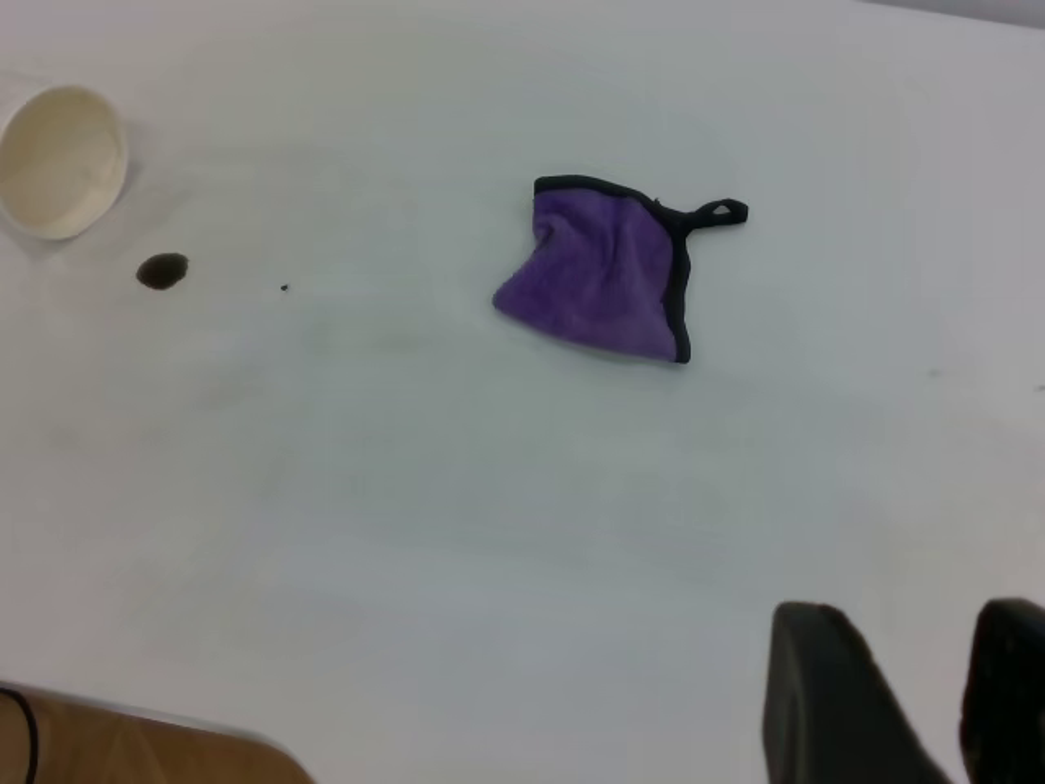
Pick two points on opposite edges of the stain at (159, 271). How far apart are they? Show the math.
True size ≈ 2.8 cm
Edge pixels: (137, 271), (186, 271)
Apparent size = 186 - 137 = 49 px
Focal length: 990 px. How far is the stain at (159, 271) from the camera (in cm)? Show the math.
Distance = focal length * true size / apparent size = 990 * 2.8 / 49 = 56.6 cm
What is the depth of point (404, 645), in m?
0.467
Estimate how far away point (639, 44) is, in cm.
68.1
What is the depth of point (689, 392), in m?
0.540
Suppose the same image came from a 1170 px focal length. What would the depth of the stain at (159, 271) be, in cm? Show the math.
Distance = focal length * true size / apparent size = 1170 * 2.8 / 49 = 66.9 cm
